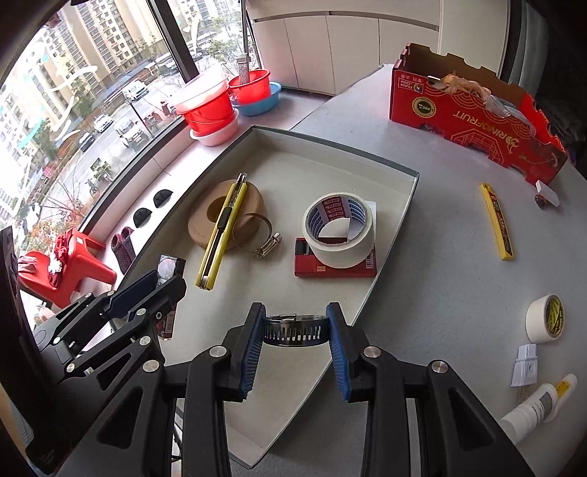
Prompt: What is the true 3D distance from the spot at 253,81 to the spot at 262,204? Answer in cm. No need to be exact. Say it as you would aloud.
Response: one hundred thirty centimetres

Prompt: Hey, which is nearer the camera, the spot at 272,91 or the spot at 134,240?
Response: the spot at 134,240

Prompt: How do the spot at 262,204 and the spot at 329,269 compare, which is closer to the camera?
Response: the spot at 329,269

Prompt: The spot at 428,309 — depth? Answer in cm. No need to be exact. Say it as you would aloud.
Response: sixteen centimetres

Prompt: i need the depth for the spot at 410,244
Answer in cm. No need to be exact. Say it as you would aloud.
Response: nineteen centimetres

Prompt: What's the depth of the spot at 253,81 in this frame? Answer in cm. No need to be exact. Say it as you would aloud.
Response: one hundred six centimetres

Prompt: how far apart the spot at 428,309 and the spot at 410,244
Answer in cm. No need to be exact. Say it as you would aloud.
Response: six centimetres

